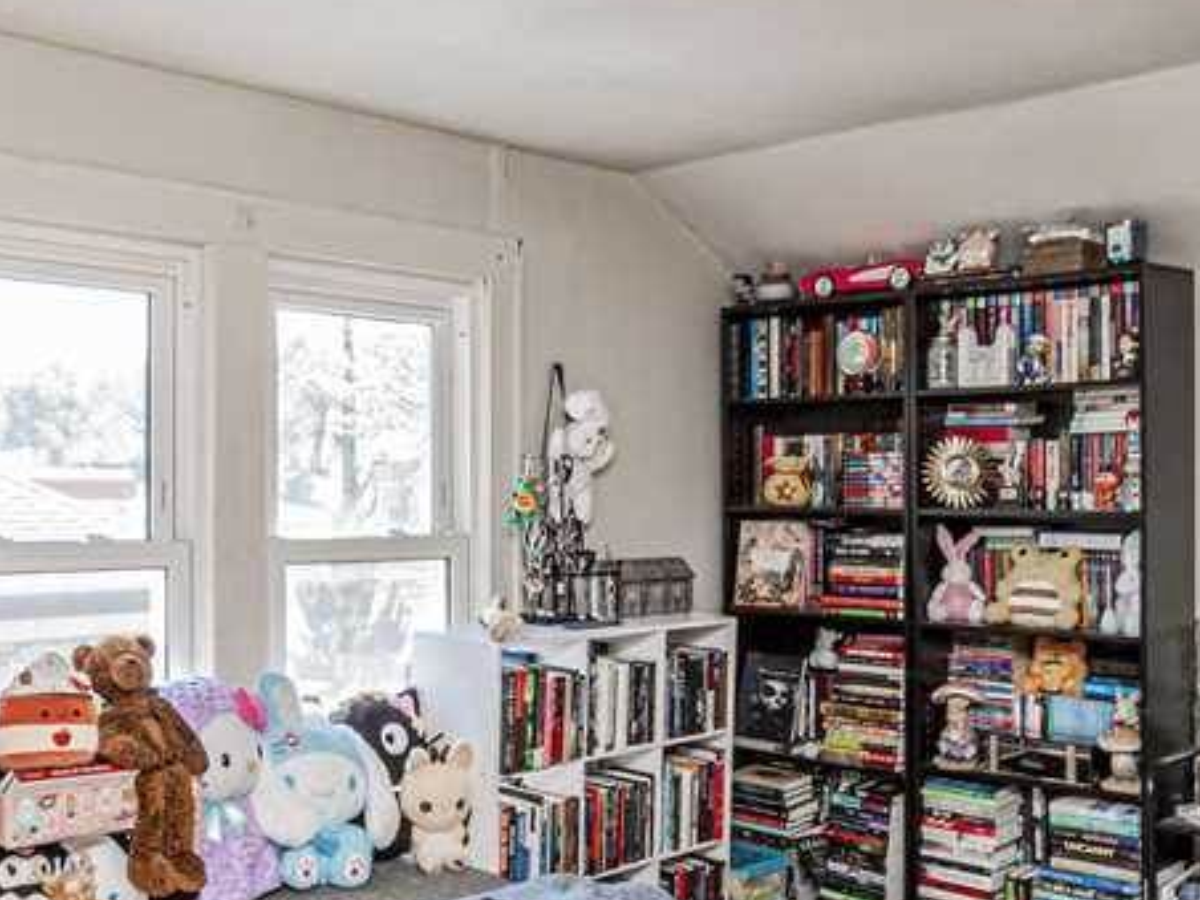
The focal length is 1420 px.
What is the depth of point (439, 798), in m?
3.230
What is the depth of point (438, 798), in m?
3.230
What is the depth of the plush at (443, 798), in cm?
330.0
